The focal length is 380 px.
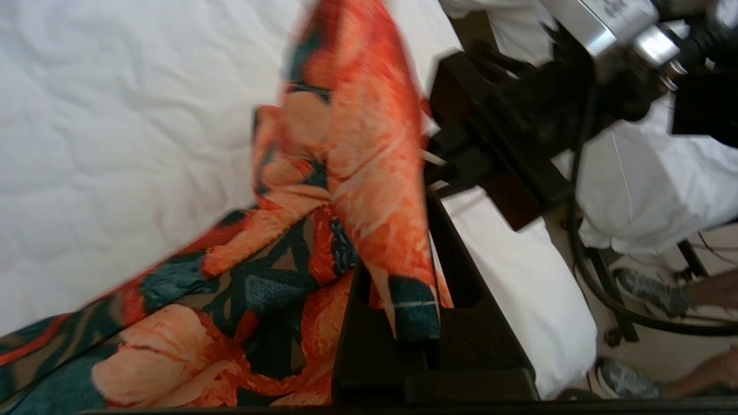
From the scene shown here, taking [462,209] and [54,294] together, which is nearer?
[54,294]

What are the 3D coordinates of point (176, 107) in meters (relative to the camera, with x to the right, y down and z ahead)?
(-0.221, -0.117, 0.423)

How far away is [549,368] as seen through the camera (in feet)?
1.74

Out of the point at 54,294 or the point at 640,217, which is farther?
the point at 640,217

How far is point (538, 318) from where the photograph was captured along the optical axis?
0.53 meters

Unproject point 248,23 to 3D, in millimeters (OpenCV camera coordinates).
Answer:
(-162, -245, 491)

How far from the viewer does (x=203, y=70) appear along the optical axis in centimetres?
44.7

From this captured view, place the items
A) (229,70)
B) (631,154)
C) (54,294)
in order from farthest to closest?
1. (631,154)
2. (229,70)
3. (54,294)

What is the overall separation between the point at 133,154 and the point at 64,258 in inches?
4.71

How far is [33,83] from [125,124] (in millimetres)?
93

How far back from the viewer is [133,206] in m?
0.38

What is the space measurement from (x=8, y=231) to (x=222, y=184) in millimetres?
188

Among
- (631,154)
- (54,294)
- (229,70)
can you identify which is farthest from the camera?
(631,154)

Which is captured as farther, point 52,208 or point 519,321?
point 519,321

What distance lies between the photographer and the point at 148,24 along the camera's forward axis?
1.435ft

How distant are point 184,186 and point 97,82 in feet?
0.48

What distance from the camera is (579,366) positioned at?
56.3 centimetres

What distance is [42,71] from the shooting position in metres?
0.39

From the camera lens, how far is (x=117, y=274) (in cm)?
35.8

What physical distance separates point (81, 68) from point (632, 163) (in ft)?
3.48

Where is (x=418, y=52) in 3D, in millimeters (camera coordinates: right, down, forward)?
(73, -247, 587)

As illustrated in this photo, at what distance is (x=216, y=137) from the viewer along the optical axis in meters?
0.43

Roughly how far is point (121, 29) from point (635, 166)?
103.4cm
